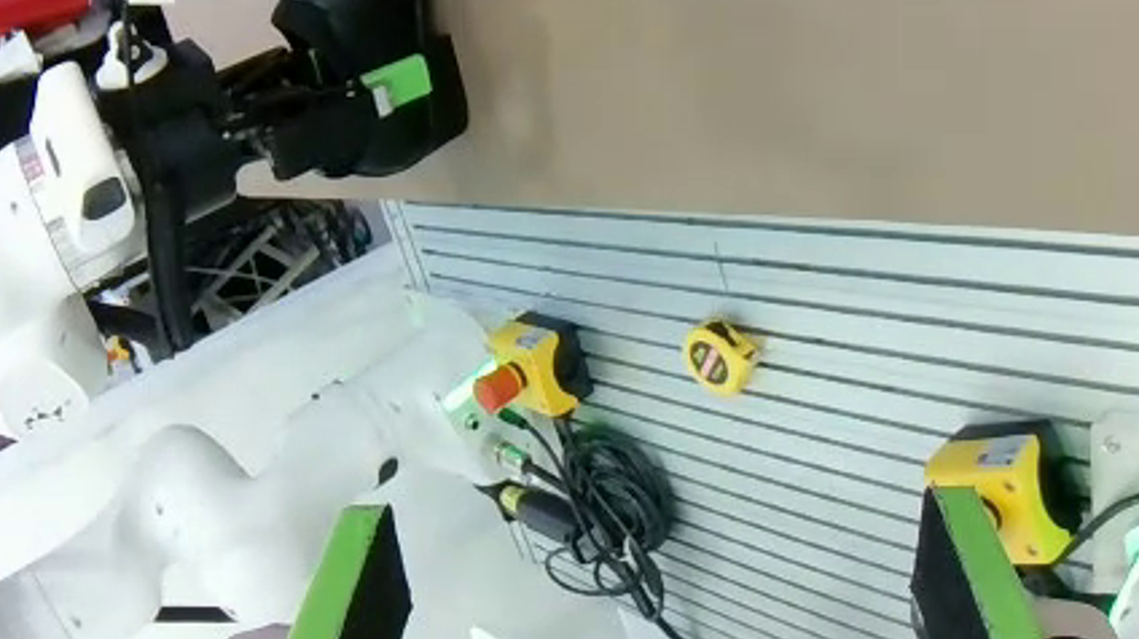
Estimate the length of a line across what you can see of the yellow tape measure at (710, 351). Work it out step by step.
Real span ≈ 5.8 cm
Edges: (688, 336), (748, 377)
Span in pixels = √((748 − 688)² + (377 − 336)²) = 73 px
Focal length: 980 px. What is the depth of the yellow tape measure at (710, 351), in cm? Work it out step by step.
Distance = focal length × real span ÷ span in pixels = 980 × 5.8 ÷ 73 = 77.9 cm
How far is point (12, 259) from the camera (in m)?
0.41
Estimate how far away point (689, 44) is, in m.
0.47
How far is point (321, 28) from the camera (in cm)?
54.7
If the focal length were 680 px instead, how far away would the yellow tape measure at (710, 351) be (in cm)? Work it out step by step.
Distance = focal length × real span ÷ span in pixels = 680 × 5.8 ÷ 73 = 54.0 cm
